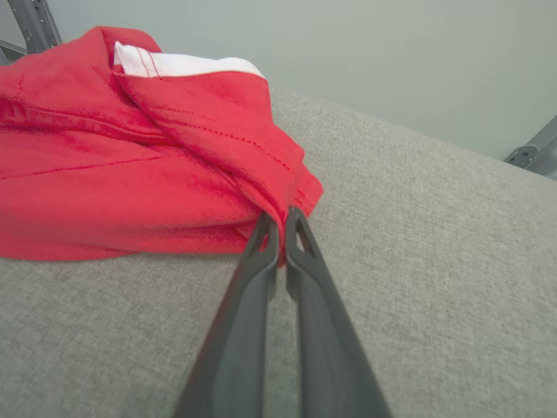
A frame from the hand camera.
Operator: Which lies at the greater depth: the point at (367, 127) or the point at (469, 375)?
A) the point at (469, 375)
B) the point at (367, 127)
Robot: B) the point at (367, 127)
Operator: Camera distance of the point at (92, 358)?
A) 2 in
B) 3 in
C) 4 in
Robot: C) 4 in
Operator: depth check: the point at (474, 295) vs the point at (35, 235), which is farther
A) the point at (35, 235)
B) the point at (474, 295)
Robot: B) the point at (474, 295)
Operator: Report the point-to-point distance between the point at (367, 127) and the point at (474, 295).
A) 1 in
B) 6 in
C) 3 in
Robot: B) 6 in
